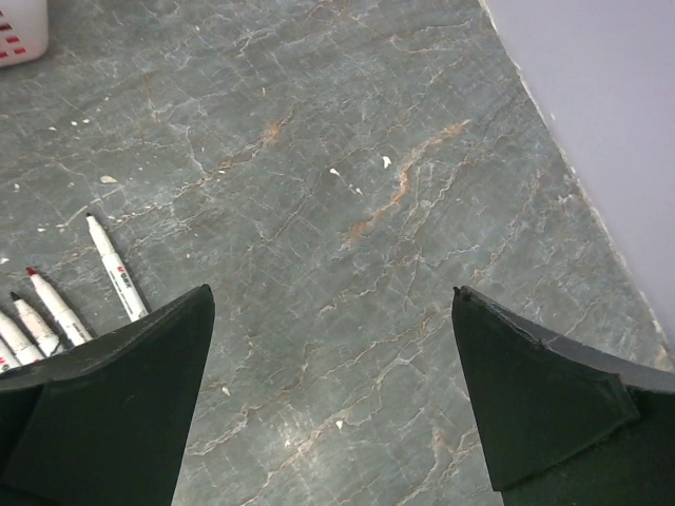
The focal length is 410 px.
sideways alignment to the white pen @ (118,274) (mm): left 134
the white pen @ (118,274) forward separation from the jaw tips along the gripper's pointing direction (mm): 70
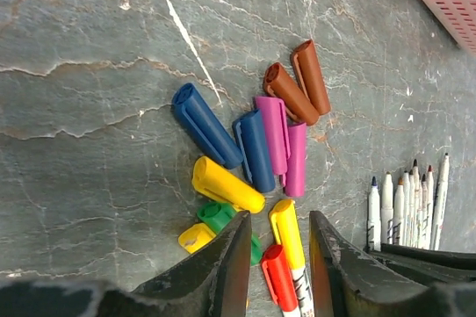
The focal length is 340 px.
sideways alignment to the white pen @ (443,172) (mm): right 176
the yellow cap @ (213,181) forward separation from the jaw tips along the gripper's pointing direction (mm): 13
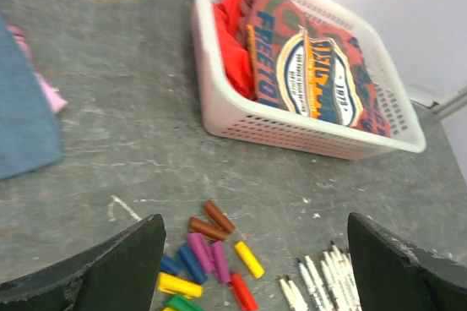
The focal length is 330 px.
sideways alignment to the red cap @ (248,305) (mm): left 9
the red cap @ (248,305) forward separation from the jaw tips along the gripper's pointing direction (mm): 28
